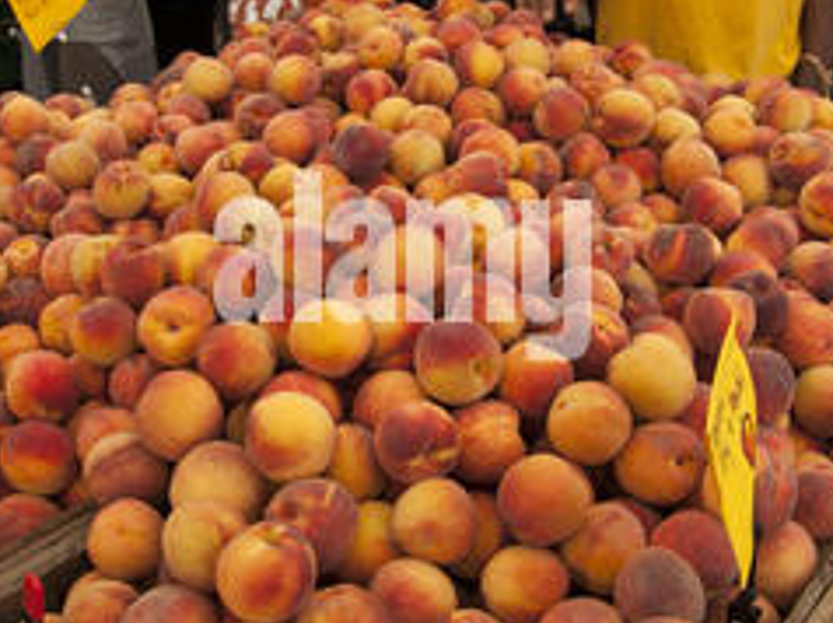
What would a ruler say the price tag on stick at (x=733, y=446) is, lengthwise?
a. 38mm
b. 18mm
c. 82mm
d. 176mm
-> d
What's the depth of the price tag on stick at (x=733, y=446) in this frame?
a. 906mm
b. 1313mm
c. 1904mm
d. 625mm
-> a
